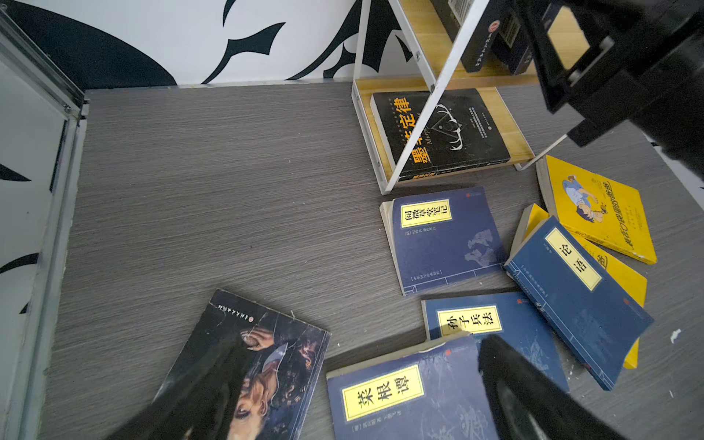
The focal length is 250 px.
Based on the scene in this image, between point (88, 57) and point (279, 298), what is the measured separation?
1.462 feet

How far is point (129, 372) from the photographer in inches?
10.27

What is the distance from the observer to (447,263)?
1.193 ft

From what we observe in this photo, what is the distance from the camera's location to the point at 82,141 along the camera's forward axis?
0.36m

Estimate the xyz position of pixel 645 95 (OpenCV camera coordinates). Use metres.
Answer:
(0.151, -0.057, 0.130)

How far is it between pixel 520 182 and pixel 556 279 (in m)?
0.18

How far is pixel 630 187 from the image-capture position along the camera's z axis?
48.9 cm

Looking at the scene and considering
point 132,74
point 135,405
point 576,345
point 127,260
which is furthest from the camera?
point 132,74

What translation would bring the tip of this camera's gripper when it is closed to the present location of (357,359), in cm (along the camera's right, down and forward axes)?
(-0.3, 12.2, 21.1)

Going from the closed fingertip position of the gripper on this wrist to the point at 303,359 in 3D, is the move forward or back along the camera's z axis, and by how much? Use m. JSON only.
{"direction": "forward", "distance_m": 0.189}

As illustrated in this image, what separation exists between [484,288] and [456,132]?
0.769 feet

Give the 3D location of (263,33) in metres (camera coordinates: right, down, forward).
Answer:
(-0.163, -0.275, 0.409)

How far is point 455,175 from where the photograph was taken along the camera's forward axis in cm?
44.1

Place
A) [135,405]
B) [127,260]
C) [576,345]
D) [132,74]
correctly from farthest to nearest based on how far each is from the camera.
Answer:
[132,74] → [576,345] → [127,260] → [135,405]

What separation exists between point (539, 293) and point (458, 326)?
123 mm

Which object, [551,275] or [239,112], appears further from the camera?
[239,112]

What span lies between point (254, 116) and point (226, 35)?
12.2 centimetres

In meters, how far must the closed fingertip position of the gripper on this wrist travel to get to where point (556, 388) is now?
0.06

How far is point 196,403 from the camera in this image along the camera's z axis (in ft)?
0.24

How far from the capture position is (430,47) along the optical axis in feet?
0.74

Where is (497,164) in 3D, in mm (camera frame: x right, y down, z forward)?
(227, -72, 412)

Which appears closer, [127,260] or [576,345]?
[127,260]

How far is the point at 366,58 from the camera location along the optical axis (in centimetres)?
49.7

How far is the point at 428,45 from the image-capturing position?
22.6 cm

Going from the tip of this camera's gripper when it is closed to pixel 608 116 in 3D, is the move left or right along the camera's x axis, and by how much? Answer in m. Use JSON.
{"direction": "right", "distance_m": 0.151}

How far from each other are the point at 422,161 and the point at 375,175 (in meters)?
0.08
